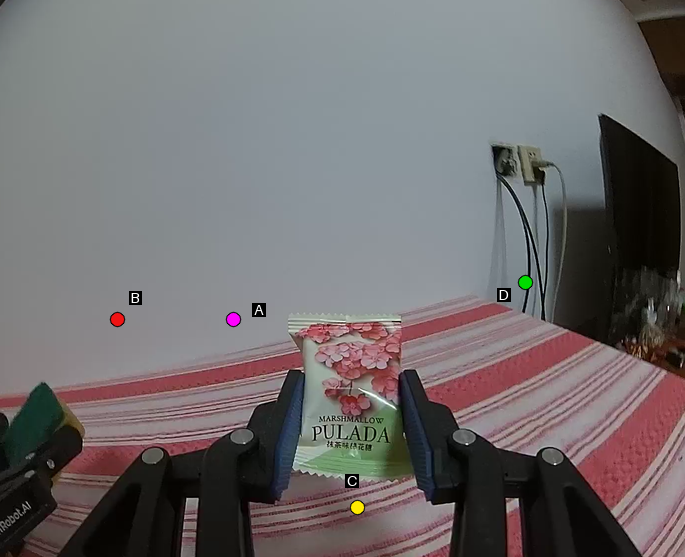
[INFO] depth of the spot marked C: 7.3 inches
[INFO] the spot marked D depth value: 26.1 inches
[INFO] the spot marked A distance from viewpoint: 18.4 inches
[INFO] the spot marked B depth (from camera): 15.9 inches
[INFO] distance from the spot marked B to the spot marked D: 34.0 inches
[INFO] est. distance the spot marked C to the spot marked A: 13.9 inches
